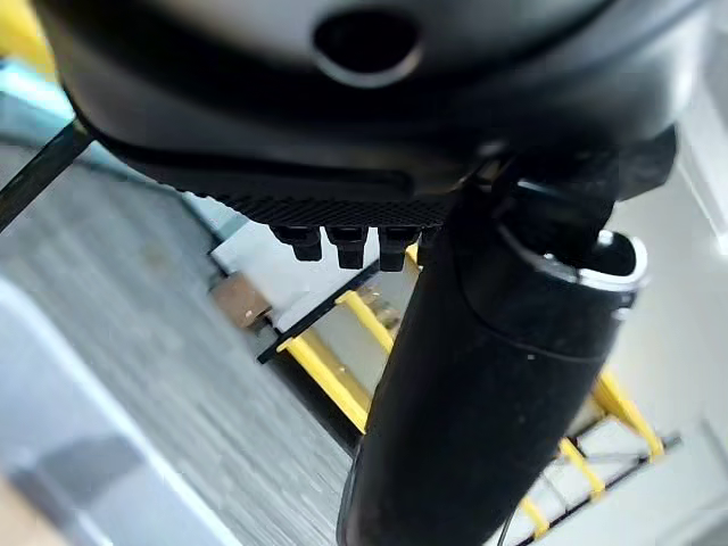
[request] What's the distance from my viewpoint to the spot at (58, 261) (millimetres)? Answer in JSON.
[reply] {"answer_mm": 942}
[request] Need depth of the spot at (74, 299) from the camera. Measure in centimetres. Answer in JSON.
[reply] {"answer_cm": 90.9}
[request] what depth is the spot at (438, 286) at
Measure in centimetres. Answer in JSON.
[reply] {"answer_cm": 7.0}
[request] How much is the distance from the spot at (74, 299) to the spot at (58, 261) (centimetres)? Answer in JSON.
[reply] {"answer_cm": 13.5}
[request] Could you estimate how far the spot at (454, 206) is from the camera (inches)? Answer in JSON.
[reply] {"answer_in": 2.6}
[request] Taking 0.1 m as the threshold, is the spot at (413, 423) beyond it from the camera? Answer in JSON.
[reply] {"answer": false}
